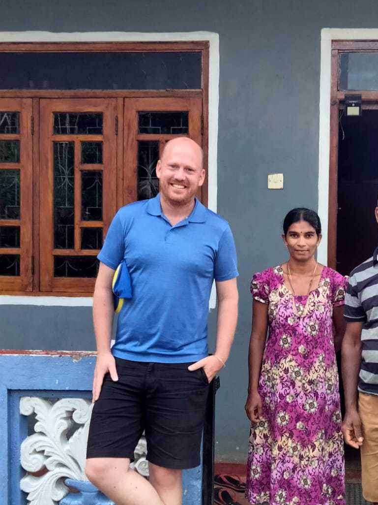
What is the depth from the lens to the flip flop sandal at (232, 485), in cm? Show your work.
Edges: (213, 478), (246, 487)
Actual size across the line of sight ≈ 20.9 cm
Size in the image = √((246 - 213)² + (487 - 478)²) = 34 px
Focal length ≈ 650 px
Depth = focal length × actual size / size in the image = 650 × 20.9 / 34 = 399.6 cm
